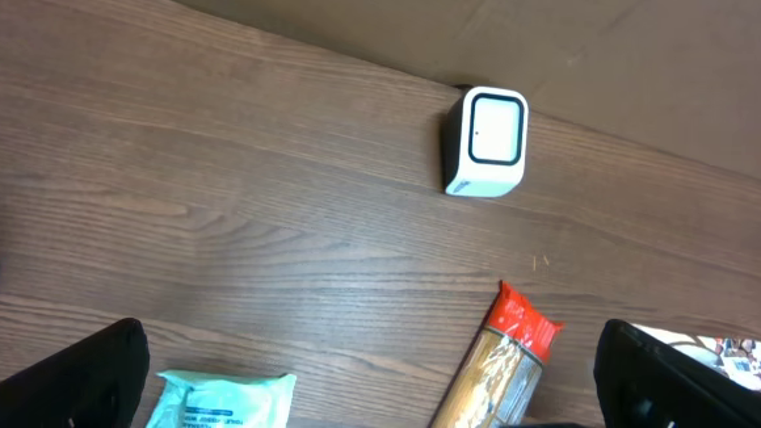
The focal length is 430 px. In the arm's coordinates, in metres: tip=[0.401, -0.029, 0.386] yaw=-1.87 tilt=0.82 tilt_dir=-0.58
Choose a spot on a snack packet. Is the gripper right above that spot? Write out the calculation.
Snack packet: at (207, 401)
Where the gripper would land: (261, 335)
Error right in the picture ≈ -0.046 m
Error up in the picture ≈ -0.060 m
Picture right, in the arm's axes = (cos(yaw), sin(yaw)) = (cos(-1.87), sin(-1.87)) = (-0.295, -0.956)
Picture up, in the arm's axes = (-sin(yaw), cos(yaw)) = (0.956, -0.295)
Move = error right × picture right + error up × picture up = -0.046 × (-0.295, -0.956) + (-0.060) × (0.956, -0.295) = (-0.044, 0.062) m
New position = tip + move = (0.401, -0.029) + (-0.044, 0.062) = (0.357, 0.033) m
Length of the move = √((-0.044)² + 0.062²) = 0.076 m
Lined up (within 0.02 m)? 0.076 ≥ 0.02, so no
